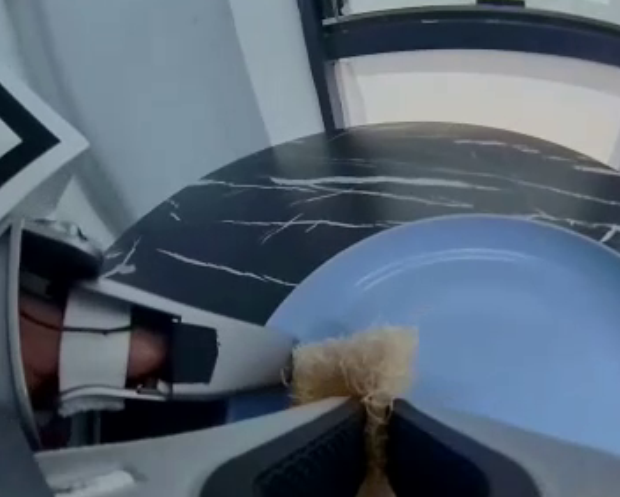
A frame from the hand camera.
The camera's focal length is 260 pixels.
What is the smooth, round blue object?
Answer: A plate
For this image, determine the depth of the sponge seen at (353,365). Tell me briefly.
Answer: Looks like 4.0 inches.
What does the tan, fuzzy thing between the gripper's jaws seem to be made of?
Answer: Coarse plant-like fibres
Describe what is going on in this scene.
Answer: A gripper is holding a tan, fibrous scrubber against a blue plate. The plate sits on a round black table with white marble-like veins. Behind the table are pale surfaces and part of a dark frame, and a black and white marker is at the left edge.
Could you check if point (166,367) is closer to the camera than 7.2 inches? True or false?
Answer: true
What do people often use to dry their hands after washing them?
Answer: A towel
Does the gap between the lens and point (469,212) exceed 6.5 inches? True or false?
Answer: true
